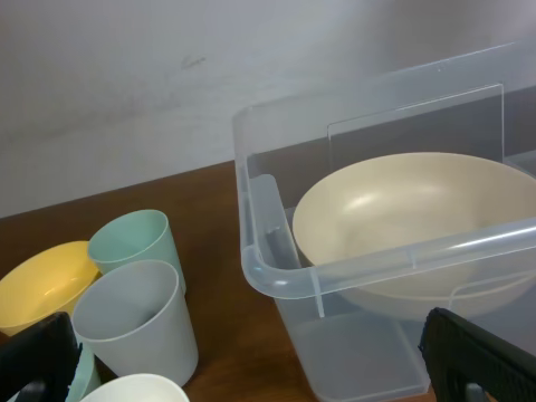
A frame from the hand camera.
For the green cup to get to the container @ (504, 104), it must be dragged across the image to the right.
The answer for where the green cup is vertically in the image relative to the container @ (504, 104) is down.
